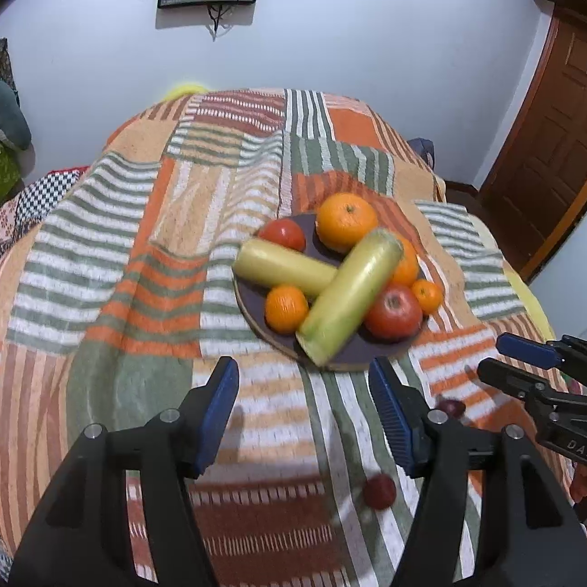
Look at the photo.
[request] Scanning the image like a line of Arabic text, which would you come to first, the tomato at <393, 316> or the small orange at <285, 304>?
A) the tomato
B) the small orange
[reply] A
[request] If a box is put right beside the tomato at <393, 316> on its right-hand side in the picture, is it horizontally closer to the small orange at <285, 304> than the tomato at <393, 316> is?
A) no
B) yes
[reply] A
